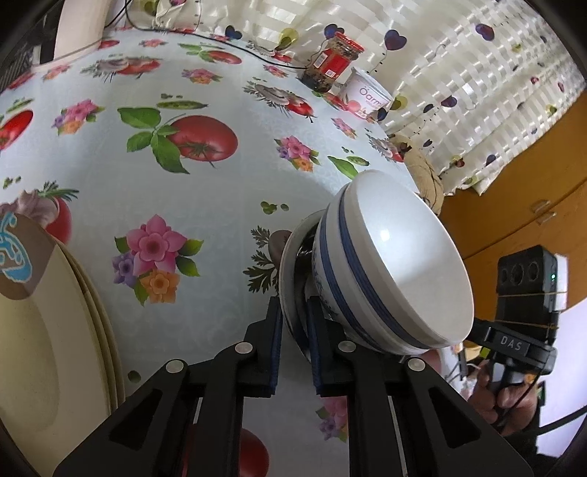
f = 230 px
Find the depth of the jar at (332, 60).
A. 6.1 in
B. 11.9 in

B

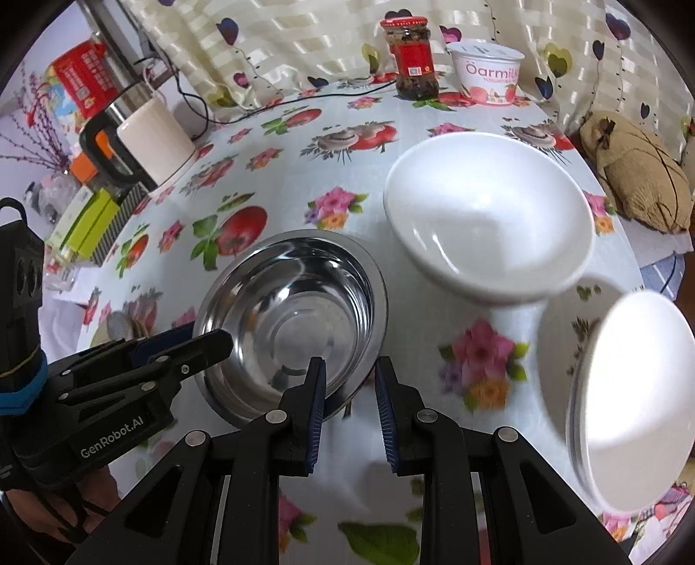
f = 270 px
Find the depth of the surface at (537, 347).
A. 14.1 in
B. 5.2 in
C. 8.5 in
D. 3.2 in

B

